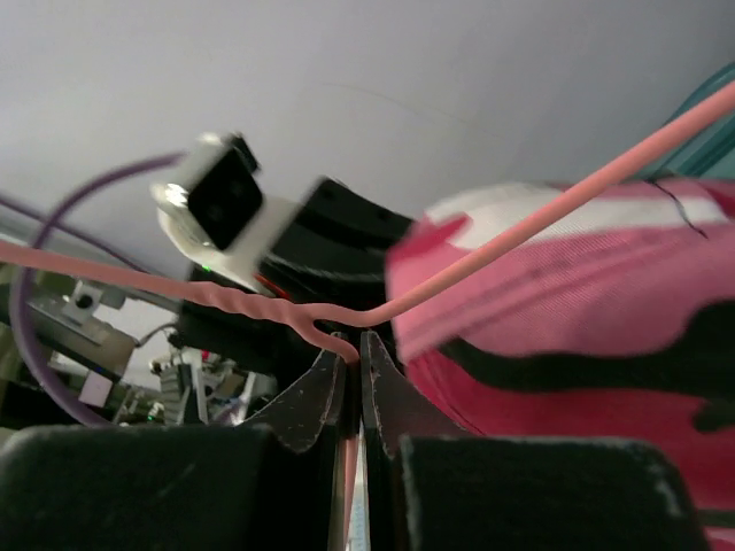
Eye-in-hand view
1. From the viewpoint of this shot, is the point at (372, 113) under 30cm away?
No
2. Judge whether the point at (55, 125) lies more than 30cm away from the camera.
Yes
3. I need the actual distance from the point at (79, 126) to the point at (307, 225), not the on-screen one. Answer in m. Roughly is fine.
0.47m
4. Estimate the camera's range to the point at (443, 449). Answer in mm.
32mm
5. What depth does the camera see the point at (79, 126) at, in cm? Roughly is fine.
54cm
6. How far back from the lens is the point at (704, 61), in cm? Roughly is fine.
51cm
